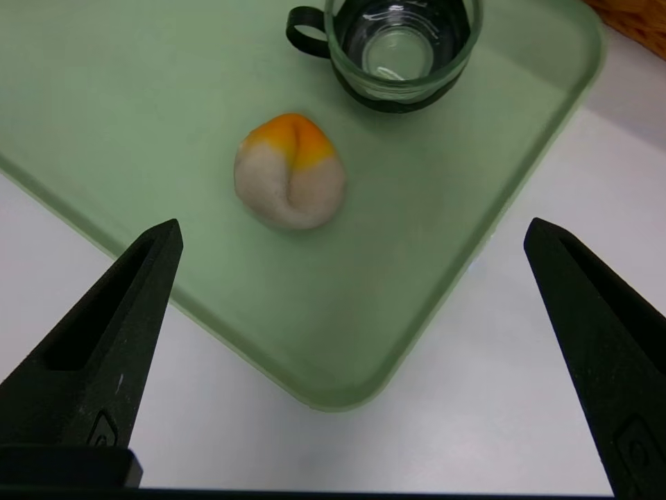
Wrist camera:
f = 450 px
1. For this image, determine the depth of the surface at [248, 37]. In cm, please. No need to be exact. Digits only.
28
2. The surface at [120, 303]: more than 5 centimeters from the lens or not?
yes
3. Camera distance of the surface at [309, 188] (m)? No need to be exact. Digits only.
0.24
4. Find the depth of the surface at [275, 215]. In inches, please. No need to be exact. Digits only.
9
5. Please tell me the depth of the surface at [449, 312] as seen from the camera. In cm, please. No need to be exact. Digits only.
26
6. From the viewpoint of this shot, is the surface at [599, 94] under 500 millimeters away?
yes
